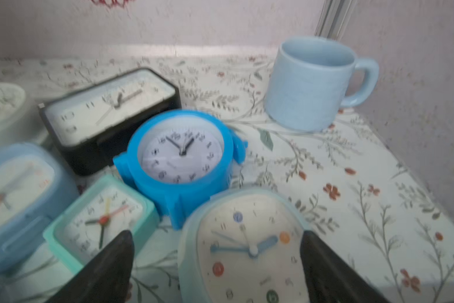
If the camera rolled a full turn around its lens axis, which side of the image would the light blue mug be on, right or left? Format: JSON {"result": "right"}
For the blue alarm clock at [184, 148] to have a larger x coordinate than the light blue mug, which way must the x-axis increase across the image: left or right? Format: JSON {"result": "left"}
